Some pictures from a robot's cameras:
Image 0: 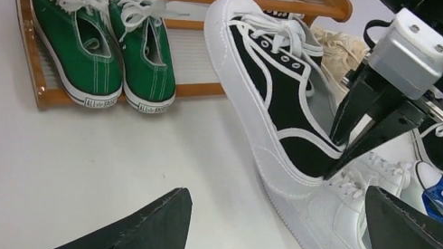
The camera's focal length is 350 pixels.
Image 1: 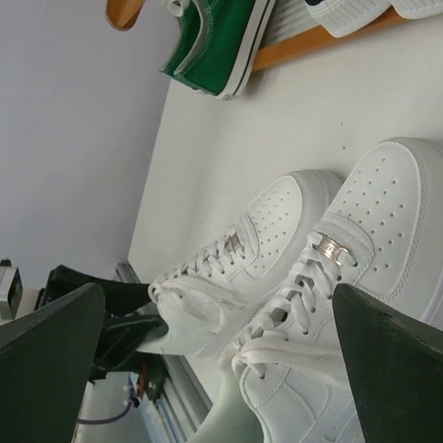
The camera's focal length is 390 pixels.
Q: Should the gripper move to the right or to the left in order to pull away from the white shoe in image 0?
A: left
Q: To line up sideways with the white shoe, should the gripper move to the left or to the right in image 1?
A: right
